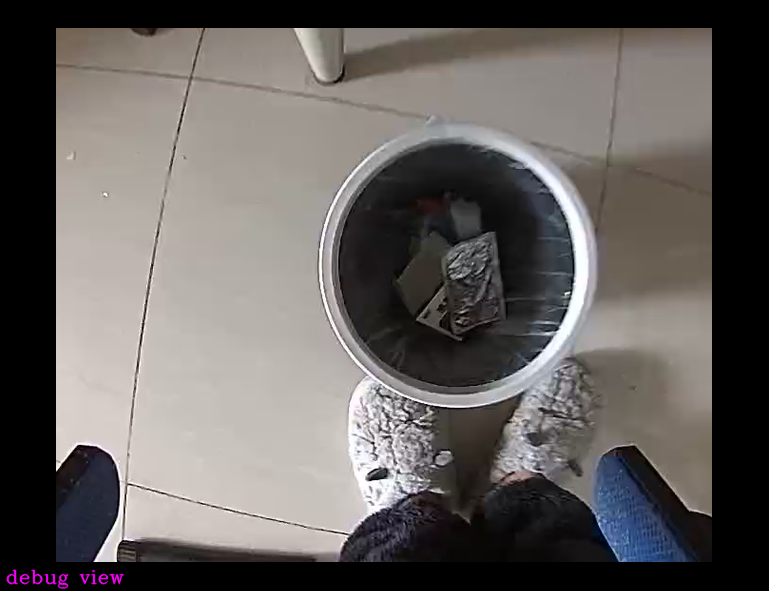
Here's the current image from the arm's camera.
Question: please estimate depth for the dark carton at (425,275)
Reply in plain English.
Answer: Roughly 63.6 centimetres from the viewpoint.

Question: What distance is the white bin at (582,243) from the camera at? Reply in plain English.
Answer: Depth: 50.1 centimetres.

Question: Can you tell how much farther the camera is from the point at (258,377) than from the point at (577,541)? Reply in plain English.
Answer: I'd say 21.2 centimetres.

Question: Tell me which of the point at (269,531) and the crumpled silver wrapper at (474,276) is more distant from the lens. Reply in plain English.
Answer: The point at (269,531) sits farther back.

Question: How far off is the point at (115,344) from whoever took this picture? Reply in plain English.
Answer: The depth is 74.3 centimetres.

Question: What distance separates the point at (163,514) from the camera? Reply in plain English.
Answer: Approximately 76.3 centimetres.

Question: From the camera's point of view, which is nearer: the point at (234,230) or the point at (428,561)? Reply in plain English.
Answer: The point at (428,561) is closer to the camera.

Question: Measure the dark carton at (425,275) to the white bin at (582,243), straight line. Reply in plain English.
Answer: approx 19.1 centimetres

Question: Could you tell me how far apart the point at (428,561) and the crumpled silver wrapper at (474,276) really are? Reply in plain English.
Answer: Roughly 29.8 centimetres.

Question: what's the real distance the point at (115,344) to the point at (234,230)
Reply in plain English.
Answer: That's roughly 23.3 centimetres.

